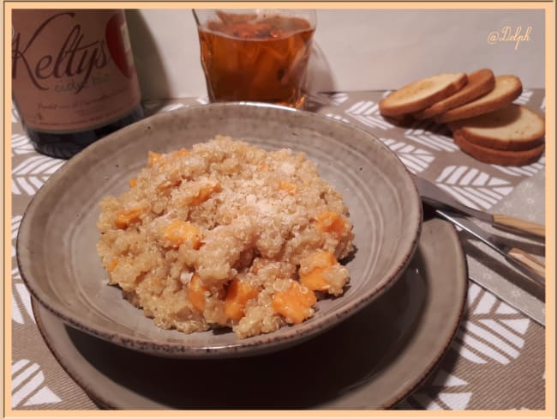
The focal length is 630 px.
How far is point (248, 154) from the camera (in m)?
0.324
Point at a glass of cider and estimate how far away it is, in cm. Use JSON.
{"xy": [256, 53], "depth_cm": 40.8}
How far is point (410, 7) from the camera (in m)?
0.438
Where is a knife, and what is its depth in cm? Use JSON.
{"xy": [458, 208], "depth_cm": 33.7}
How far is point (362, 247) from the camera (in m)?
0.304
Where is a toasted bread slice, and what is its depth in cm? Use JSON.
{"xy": [504, 129], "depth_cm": 41.9}
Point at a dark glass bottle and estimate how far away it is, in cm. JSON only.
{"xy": [72, 76], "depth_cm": 38.0}
